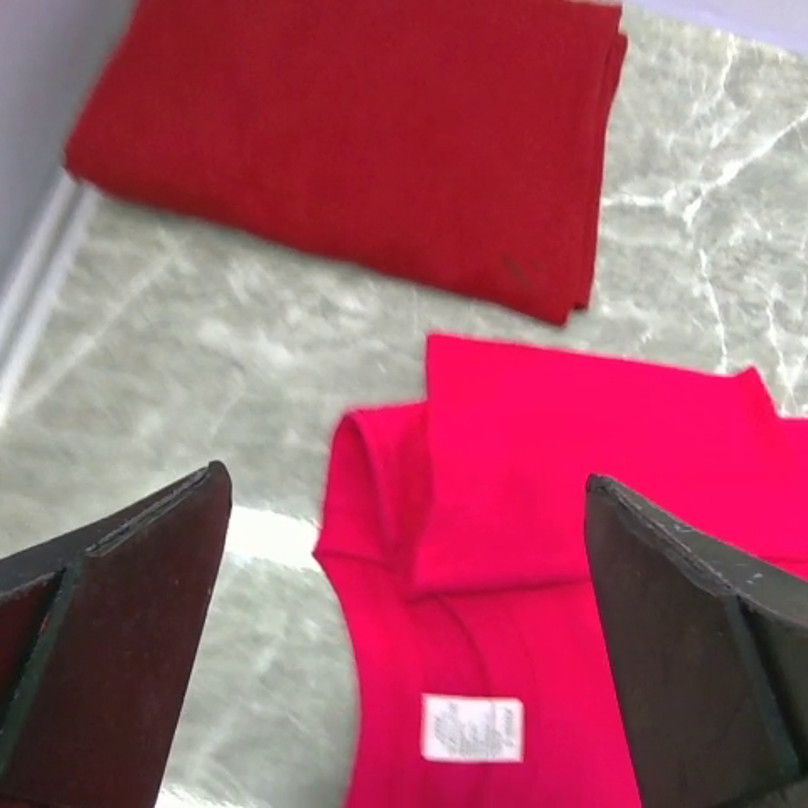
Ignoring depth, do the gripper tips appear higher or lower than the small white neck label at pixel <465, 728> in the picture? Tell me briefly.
In the picture, the gripper tips appear higher than the small white neck label at pixel <465, 728>.
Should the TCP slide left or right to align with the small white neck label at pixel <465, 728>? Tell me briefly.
Right!
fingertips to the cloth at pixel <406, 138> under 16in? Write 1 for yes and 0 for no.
1
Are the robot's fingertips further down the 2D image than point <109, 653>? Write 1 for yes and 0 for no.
0
